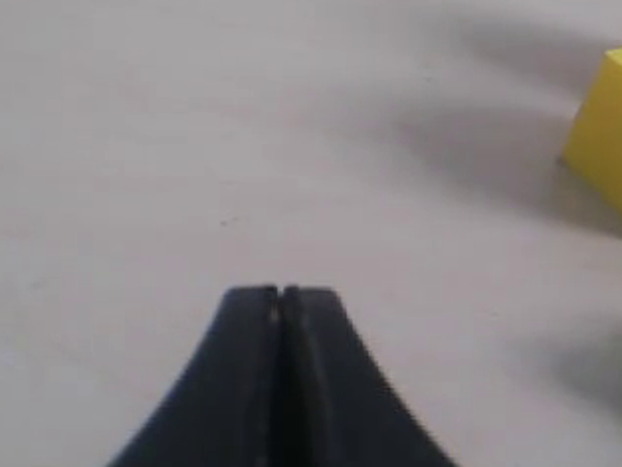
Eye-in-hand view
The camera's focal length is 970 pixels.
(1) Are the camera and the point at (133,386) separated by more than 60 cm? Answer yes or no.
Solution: no
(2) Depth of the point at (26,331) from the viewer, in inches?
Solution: 12.7 in
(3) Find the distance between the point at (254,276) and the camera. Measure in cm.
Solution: 35.9 cm
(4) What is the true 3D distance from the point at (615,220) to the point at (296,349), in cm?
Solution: 34.6 cm
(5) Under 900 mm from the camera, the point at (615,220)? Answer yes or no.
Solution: yes
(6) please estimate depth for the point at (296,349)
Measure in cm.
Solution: 10.0 cm
